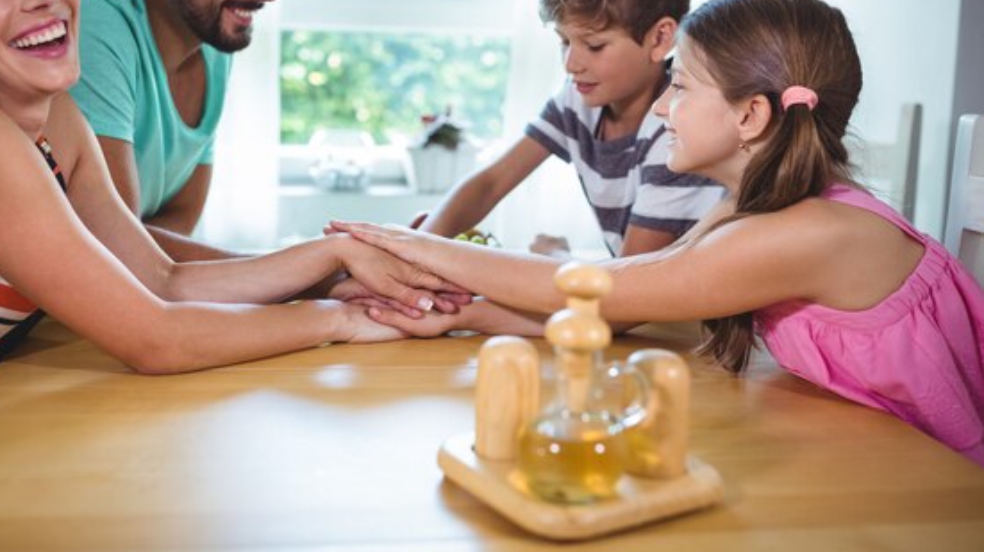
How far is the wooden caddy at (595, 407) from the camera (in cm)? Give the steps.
Endpoints: (442, 473), (719, 473)
Real size ~ 23.6 cm
Size in pixels = 719 - 442 = 277 px
Focal length ~ 1160 px
Distance from the camera = focal length * real size / size in pixels = 1160 * 23.6 / 277 = 98.8 cm
